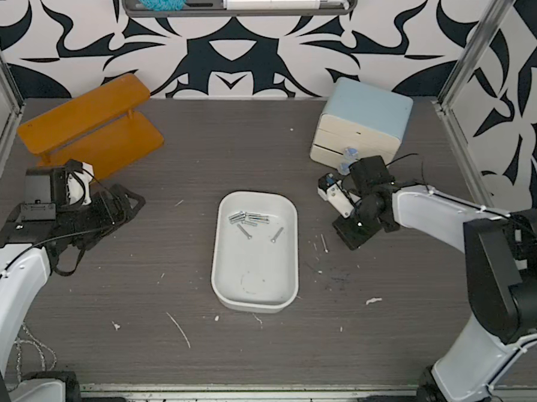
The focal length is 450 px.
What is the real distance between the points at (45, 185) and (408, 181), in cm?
56.2
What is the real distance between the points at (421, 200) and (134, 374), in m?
0.563
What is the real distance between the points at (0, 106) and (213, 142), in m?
0.594
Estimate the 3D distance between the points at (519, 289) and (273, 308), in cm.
42.1
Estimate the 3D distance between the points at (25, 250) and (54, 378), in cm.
23.1
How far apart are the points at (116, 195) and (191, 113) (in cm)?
49.6
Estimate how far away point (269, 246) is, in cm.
95.2
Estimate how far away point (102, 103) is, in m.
1.020
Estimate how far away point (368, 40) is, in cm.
112.8
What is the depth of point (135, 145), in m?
1.128
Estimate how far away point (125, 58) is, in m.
1.156
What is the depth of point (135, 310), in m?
0.871
